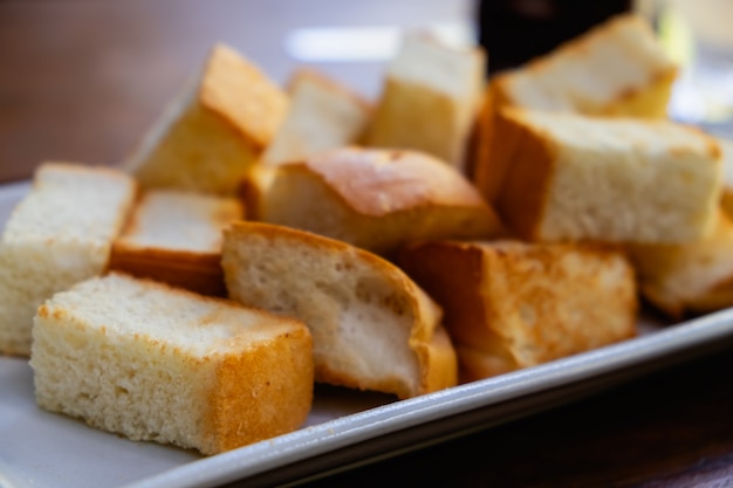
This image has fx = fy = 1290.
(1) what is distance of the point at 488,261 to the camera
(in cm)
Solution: 27.9 cm
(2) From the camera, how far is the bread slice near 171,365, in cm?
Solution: 24.7 cm
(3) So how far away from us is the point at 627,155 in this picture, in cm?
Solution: 29.8 cm
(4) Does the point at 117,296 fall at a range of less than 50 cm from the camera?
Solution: yes
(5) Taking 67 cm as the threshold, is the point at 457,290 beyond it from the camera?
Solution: no
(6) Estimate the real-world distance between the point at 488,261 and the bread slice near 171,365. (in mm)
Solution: 74 mm
